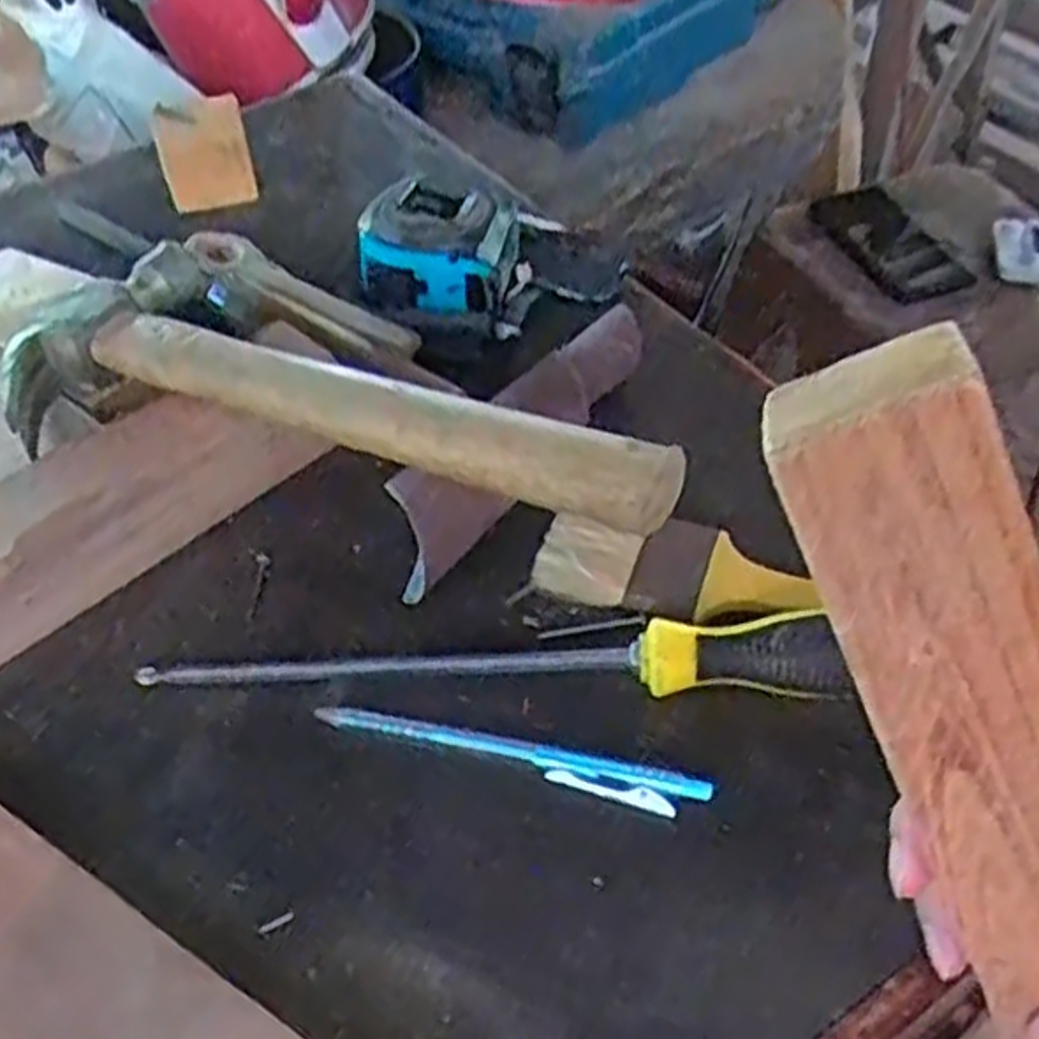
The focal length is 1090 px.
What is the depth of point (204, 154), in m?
0.591
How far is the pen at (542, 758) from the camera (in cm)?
37.9
